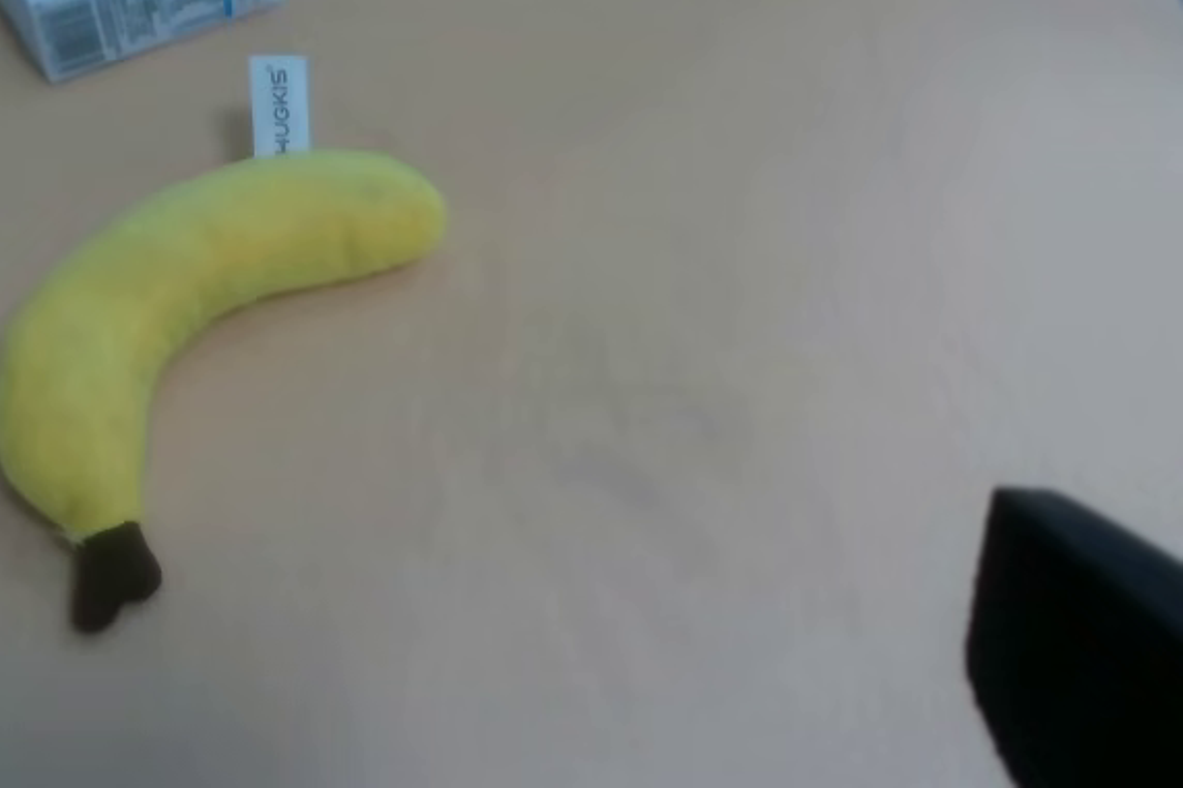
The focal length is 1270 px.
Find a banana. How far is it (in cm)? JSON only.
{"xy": [172, 315], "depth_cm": 40.7}
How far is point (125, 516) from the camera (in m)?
0.38
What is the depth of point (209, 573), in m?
0.38
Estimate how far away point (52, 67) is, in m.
0.48
